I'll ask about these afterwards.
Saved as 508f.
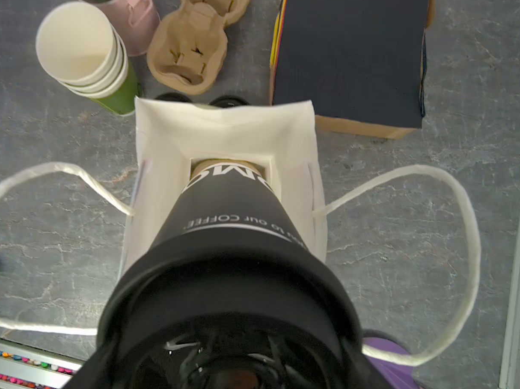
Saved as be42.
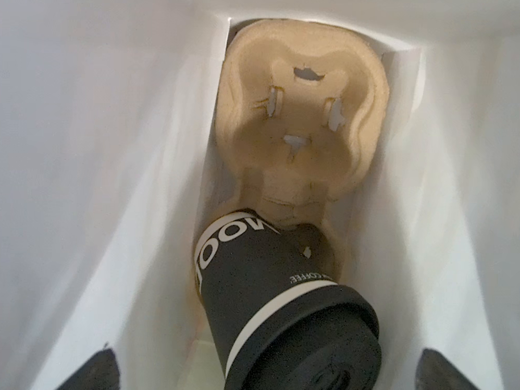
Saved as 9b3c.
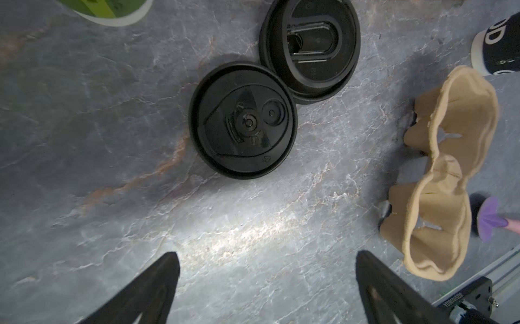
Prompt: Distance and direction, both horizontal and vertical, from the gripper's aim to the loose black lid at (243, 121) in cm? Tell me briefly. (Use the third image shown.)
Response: 1.3 cm left and 5.1 cm up, roughly.

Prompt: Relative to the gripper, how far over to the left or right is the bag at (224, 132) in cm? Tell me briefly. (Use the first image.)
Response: For the bag at (224, 132): 0.1 cm right.

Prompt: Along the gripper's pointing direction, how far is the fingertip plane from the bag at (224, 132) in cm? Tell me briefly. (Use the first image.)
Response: Approx. 13.0 cm.

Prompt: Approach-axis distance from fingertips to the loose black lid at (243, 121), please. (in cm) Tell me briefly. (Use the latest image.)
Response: Approximately 7.2 cm.

